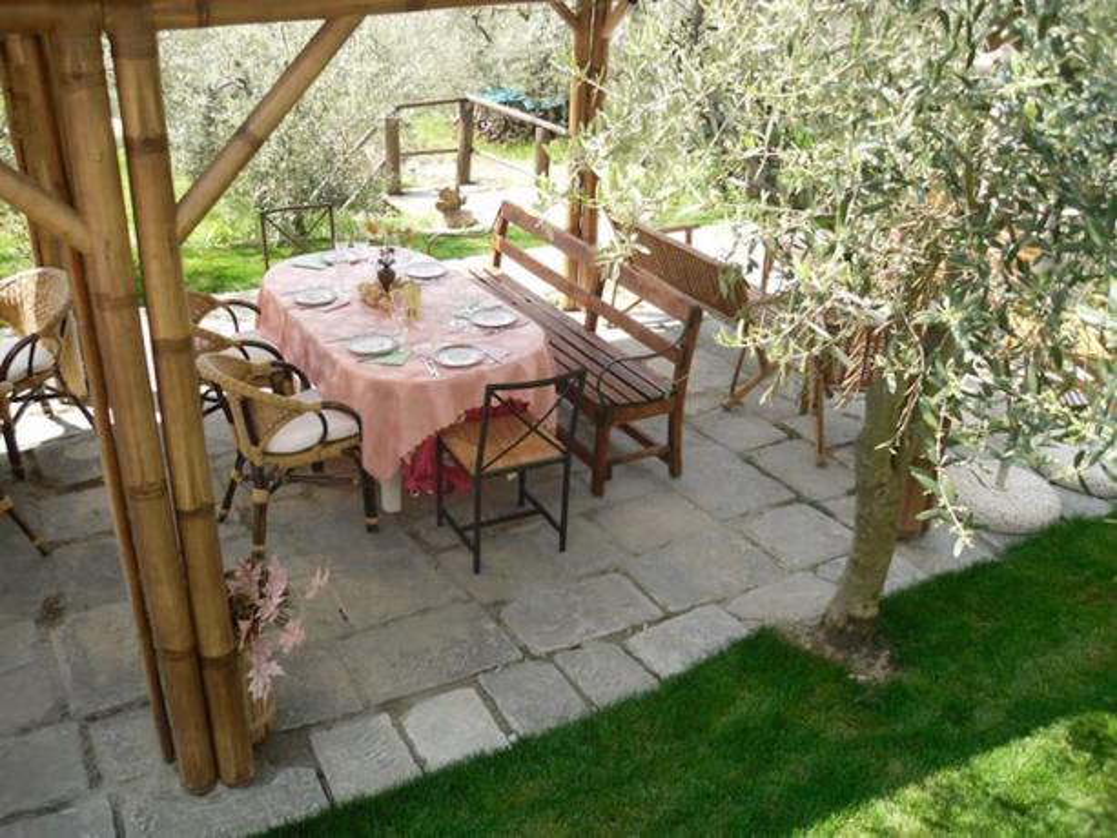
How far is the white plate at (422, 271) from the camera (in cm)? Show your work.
Edges: (403, 273), (445, 266)
True size ≈ 24.5 cm
Size in the image = √((445 - 403)² + (273 - 266)²) = 43 px
Focal length ≈ 1030 px
Distance = focal length × true size / size in the image = 1030 × 24.5 / 43 = 586.9 cm
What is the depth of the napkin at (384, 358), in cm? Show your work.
Edges: (362, 361), (409, 353)
True size ≈ 21.9 cm
Size in the image = √((409 - 362)² + (361 - 353)²) = 48 px
Distance = focal length × true size / size in the image = 1030 × 21.9 / 48 = 469.9 cm
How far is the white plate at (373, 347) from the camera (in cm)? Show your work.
Edges: (347, 345), (399, 345)
True size ≈ 24.5 cm
Size in the image = 399 - 347 = 52 px
Distance = focal length × true size / size in the image = 1030 × 24.5 / 52 = 485.3 cm
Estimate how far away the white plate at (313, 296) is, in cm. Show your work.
Edges: (293, 298), (337, 298)
True size ≈ 23.0 cm
Size in the image = 337 - 293 = 44 px
Distance = focal length × true size / size in the image = 1030 × 23.0 / 44 = 538.4 cm
